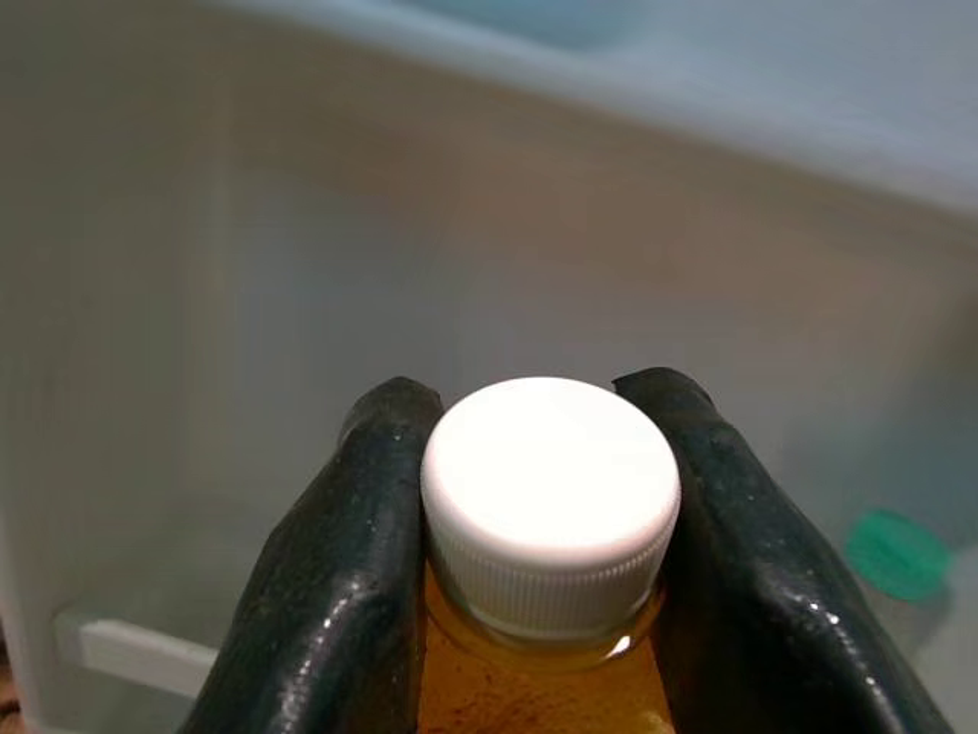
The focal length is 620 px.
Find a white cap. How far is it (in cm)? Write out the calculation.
Location: (552, 477)
Edges: (550, 378), (550, 639)
Size in pixels = 639 - 378 = 261 px
Actual size: about 2.9 cm
Distance = focal length * actual size / size in pixels = 620 * 2.9 / 261 = 6.9 cm
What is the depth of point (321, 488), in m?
0.066
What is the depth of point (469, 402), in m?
0.073
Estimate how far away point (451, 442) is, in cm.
6.8
